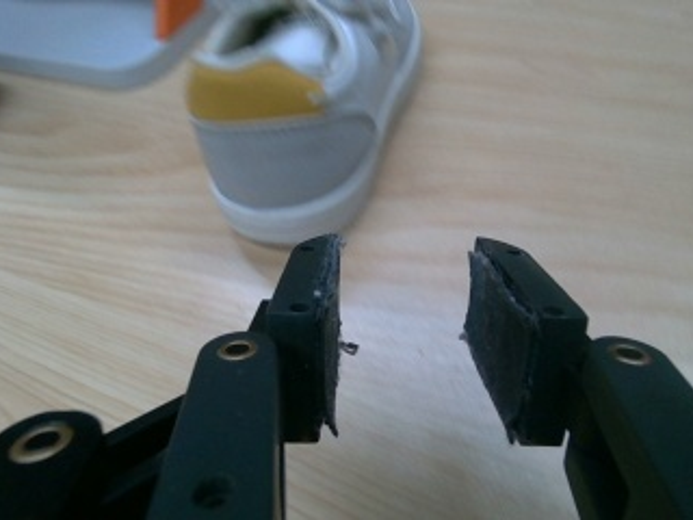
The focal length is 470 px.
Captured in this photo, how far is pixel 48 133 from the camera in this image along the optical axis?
241 mm

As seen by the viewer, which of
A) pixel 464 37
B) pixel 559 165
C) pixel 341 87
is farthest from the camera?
pixel 464 37

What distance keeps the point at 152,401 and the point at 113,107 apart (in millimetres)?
167

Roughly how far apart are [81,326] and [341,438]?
10.2 centimetres

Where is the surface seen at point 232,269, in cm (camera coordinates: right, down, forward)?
(-4.2, 0.4, 17.5)

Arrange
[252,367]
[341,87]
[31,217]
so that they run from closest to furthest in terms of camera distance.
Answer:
[252,367], [341,87], [31,217]

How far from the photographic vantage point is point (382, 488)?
126 mm

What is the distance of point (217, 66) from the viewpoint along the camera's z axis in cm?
13.3

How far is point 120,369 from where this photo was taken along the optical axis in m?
0.16

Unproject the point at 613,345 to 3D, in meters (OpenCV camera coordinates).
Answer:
(0.041, 0.013, 0.069)

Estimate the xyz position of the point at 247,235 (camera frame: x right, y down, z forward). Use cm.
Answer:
(-3.6, -0.9, 17.3)

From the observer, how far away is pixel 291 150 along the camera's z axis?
0.14 metres

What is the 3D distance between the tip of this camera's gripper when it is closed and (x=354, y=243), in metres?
0.07

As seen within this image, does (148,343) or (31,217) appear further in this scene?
(31,217)

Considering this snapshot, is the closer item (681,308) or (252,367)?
(252,367)

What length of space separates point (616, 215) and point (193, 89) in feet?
0.49

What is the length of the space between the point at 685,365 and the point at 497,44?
178 millimetres

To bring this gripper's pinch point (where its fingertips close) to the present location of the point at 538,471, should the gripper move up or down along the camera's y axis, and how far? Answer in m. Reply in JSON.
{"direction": "down", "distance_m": 0.050}

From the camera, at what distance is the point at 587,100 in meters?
0.20

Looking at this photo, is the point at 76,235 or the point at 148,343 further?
the point at 76,235

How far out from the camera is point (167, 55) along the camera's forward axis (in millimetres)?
259

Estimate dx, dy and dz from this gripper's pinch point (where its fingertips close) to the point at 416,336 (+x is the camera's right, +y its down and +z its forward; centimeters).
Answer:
(0.9, 1.8, 3.8)

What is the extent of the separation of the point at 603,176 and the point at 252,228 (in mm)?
135

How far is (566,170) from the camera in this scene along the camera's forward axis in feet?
0.60

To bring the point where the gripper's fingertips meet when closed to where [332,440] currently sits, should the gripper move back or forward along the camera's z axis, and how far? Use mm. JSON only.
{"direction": "forward", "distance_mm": 23}

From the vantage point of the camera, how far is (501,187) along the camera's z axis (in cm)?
18.2

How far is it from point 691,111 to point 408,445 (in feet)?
0.60
